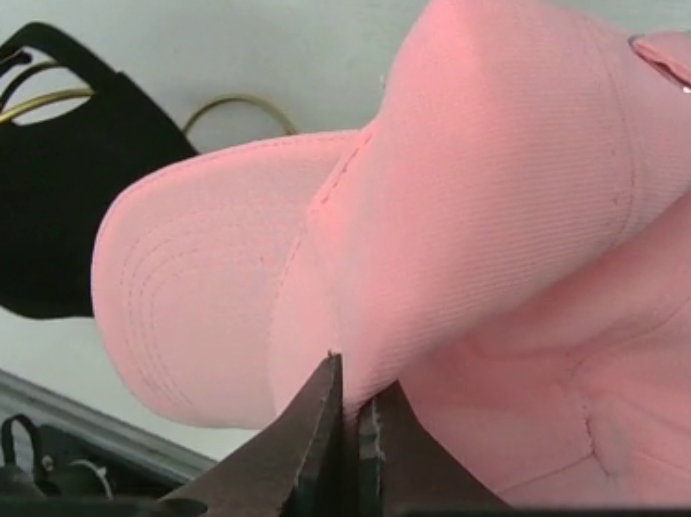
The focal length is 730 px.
Quick one: how much further out is the spot at (119, 443) than the spot at (273, 223)? about 20.6 in
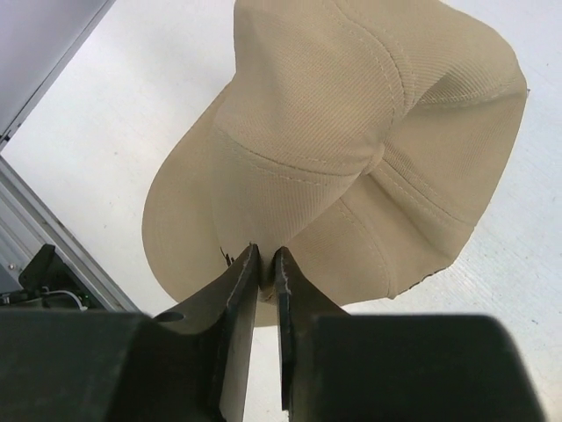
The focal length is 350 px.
Quick one: how much further out is the spot at (58, 258) than the spot at (295, 112)? about 14.1 in
